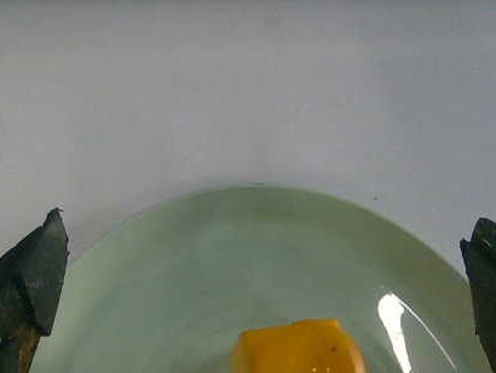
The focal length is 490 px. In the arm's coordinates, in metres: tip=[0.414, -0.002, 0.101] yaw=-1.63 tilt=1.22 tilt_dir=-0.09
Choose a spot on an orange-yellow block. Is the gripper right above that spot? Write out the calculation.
Orange-yellow block: at (301, 366)
Where the gripper would land: (239, 327)
Offset right in the image ≈ 0.015 m
Offset up in the image ≈ -0.013 m
Image right, in the arm's axes = (cos(yaw), sin(yaw)) = (cos(-1.63), sin(-1.63)) = (-0.059, -0.998)
Image up, in the arm's axes = (-sin(yaw), cos(yaw)) = (0.998, -0.059)
Move = offset right × image right + offset up × image up = 0.015 × (-0.059, -0.998) + (-0.013) × (0.998, -0.059) = (-0.014, -0.014) m
Goal = tip + move = (0.414, -0.002) + (-0.014, -0.014) = (0.400, -0.016) m
Distance to move = √((-0.014)² + (-0.014)²) = 0.01980 m
Lined up (within 0.02 m)? 0.01980 < 0.02, so yes
